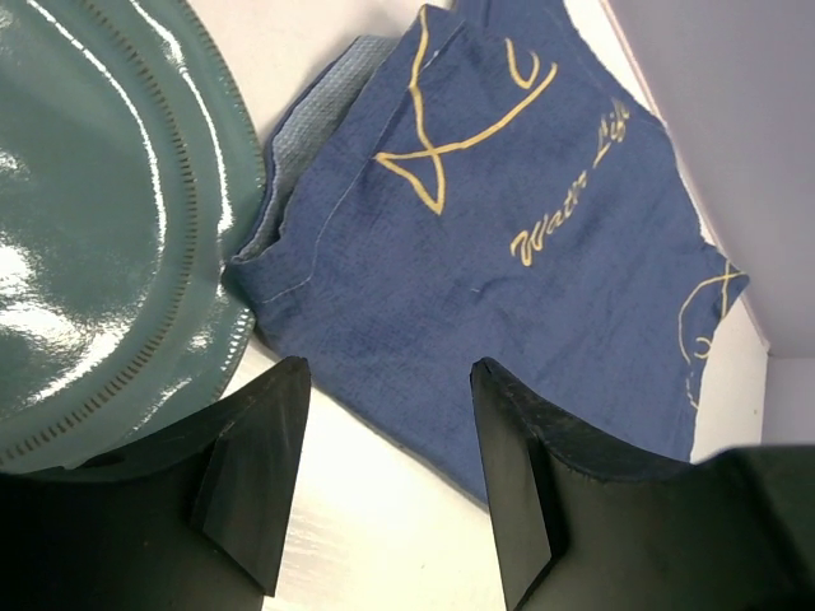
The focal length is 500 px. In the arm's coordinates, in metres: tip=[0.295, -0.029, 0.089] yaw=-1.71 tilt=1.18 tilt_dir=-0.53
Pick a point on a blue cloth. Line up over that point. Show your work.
Blue cloth: at (493, 206)
Where the gripper would land: (268, 371)
Gap right in the image: about 0.130 m
Gap up in the image: about 0.097 m
Image right, in the arm's axes = (cos(yaw), sin(yaw)) = (cos(-1.71), sin(-1.71)) = (-0.139, -0.990)
Image up, in the arm's axes = (-sin(yaw), cos(yaw)) = (0.990, -0.139)
Move = gap right * image right + gap up * image up = 0.130 * (-0.139, -0.990) + 0.097 * (0.990, -0.139) = (0.078, -0.142) m
Goal = tip + move = (0.295, -0.029) + (0.078, -0.142) = (0.373, -0.171) m
Distance to move = sqrt(0.078^2 + (-0.142)^2) = 0.162 m
Lined up before the move (within 0.02 m)? 0.162 >= 0.02, so no
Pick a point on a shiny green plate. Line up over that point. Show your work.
Shiny green plate: at (131, 164)
Where the gripper would land: (268, 371)
Gap right in the image: about -0.058 m
Gap up in the image: about 0.071 m
Image right, in the arm's axes = (cos(yaw), sin(yaw)) = (cos(-1.71), sin(-1.71)) = (-0.139, -0.990)
Image up, in the arm's axes = (-sin(yaw), cos(yaw)) = (0.990, -0.139)
Move = gap right * image right + gap up * image up = -0.058 * (-0.139, -0.990) + 0.071 * (0.990, -0.139) = (0.078, 0.048) m
Goal = tip + move = (0.295, -0.029) + (0.078, 0.048) = (0.373, 0.019) m
Distance to move = sqrt(0.078^2 + 0.048^2) = 0.092 m
Lined up before the move (within 0.02 m)? 0.092 >= 0.02, so no
